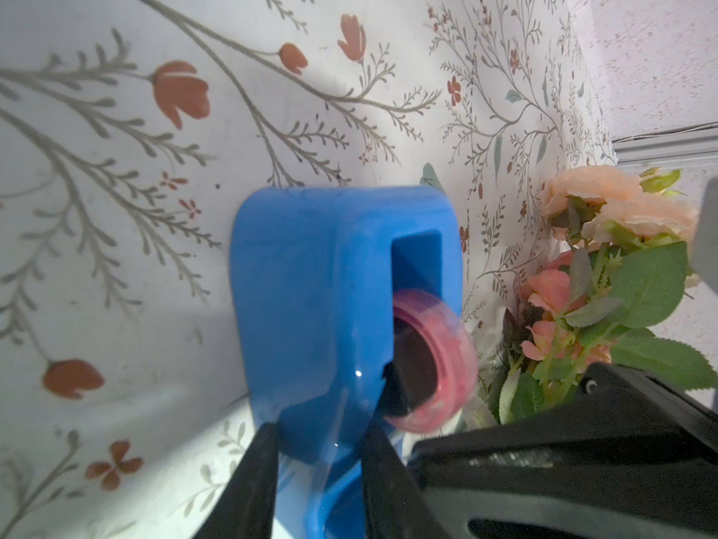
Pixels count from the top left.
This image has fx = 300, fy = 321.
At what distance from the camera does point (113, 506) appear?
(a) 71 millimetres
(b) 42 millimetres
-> a
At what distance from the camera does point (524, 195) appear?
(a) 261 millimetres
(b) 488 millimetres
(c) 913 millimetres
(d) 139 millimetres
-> a
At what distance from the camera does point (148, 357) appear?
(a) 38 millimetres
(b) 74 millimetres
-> b
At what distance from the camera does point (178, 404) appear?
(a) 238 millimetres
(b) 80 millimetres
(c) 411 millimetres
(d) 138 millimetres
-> b
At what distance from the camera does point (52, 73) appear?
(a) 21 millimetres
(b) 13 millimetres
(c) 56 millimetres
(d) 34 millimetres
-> c
